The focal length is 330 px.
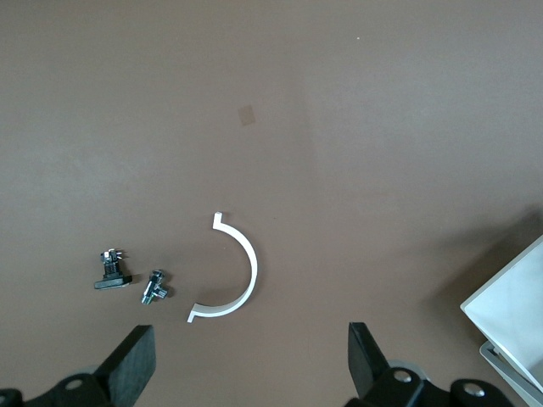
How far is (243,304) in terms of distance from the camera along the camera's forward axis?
57.6 cm

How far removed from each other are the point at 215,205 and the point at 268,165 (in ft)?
0.37

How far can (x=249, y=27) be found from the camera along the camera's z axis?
522 millimetres

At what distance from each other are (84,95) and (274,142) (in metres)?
0.33

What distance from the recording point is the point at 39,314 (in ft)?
1.93

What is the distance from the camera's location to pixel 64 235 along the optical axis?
1.872 ft

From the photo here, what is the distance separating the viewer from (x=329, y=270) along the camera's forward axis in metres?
0.56

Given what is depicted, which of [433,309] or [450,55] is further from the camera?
[433,309]

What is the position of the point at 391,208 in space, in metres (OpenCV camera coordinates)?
(0.197, 0.002, 0.550)

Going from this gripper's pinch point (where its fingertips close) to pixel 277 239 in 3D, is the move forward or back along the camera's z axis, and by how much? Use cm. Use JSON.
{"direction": "forward", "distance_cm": 39.7}

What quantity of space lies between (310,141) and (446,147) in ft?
0.73

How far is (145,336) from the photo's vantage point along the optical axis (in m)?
0.14

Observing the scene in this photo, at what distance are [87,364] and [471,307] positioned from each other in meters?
0.68

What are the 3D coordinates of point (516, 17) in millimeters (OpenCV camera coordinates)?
(378, -296, 510)

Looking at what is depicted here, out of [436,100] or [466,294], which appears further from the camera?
[466,294]

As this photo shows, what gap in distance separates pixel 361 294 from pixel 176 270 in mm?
324

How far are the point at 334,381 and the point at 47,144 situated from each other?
2.130 feet

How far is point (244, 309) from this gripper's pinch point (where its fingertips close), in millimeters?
432

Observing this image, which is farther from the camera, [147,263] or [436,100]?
[147,263]

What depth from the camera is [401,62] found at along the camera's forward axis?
52.3cm

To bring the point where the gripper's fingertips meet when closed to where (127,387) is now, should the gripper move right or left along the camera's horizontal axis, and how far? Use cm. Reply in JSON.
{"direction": "left", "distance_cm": 4.5}

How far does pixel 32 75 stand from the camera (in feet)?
1.77

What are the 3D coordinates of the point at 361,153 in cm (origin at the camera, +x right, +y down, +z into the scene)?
(14.3, -8.9, 54.1)

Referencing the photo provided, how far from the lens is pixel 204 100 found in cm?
53.8

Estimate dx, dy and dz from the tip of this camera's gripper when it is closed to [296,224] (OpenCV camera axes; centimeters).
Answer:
(4.8, -3.3, 39.3)
